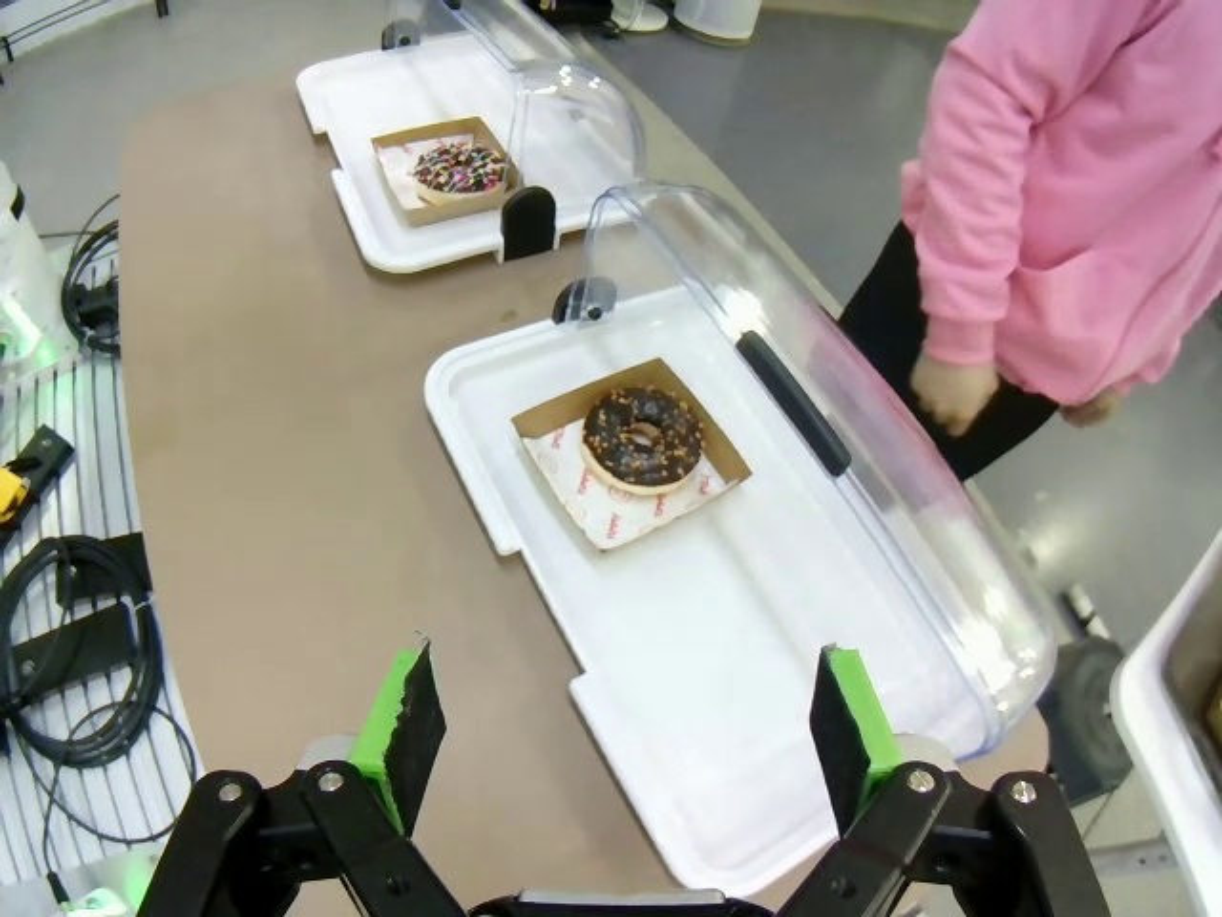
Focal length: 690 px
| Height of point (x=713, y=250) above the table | 185 mm. |
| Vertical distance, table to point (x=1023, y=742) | 0 mm. |
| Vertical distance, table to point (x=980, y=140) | 263 mm. |
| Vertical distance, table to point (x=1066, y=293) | 184 mm. |
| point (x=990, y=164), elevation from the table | 252 mm. |
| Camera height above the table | 465 mm. |
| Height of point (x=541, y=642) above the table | 0 mm. |
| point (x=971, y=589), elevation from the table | 187 mm. |
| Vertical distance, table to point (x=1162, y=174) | 322 mm. |
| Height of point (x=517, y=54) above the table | 183 mm. |
